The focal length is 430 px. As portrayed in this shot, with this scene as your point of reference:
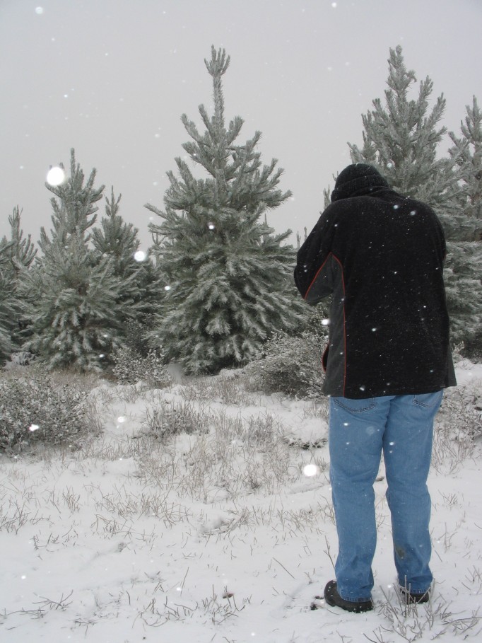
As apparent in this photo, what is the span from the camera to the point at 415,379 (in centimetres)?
202

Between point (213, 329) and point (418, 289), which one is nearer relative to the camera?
point (418, 289)

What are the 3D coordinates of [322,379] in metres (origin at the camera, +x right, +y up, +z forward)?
(1.25, -0.89, 6.66)

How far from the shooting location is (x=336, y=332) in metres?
2.19

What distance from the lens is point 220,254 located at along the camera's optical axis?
10.5m

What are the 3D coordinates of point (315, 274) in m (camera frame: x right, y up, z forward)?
(0.38, 0.24, 2.24)

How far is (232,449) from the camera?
4.77 metres

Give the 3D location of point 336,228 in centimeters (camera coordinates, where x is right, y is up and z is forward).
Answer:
(47, 46, 214)

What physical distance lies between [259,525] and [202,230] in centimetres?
839

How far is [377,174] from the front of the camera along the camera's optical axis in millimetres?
2309

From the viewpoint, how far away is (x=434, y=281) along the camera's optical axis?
6.99ft

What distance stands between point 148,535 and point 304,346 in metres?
5.08

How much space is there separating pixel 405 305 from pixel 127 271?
12.4m

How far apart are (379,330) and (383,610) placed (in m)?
1.35

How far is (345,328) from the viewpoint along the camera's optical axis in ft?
6.93

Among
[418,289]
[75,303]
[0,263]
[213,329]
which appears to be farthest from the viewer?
[0,263]

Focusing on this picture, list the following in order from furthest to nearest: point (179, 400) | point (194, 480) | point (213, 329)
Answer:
point (213, 329) → point (179, 400) → point (194, 480)

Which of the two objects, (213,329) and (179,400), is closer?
(179,400)

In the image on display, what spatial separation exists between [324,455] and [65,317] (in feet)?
27.6

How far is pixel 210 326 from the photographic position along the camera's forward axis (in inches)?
385

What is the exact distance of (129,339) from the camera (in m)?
11.8

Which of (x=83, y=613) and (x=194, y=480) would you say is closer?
(x=83, y=613)

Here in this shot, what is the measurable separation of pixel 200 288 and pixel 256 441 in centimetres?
528
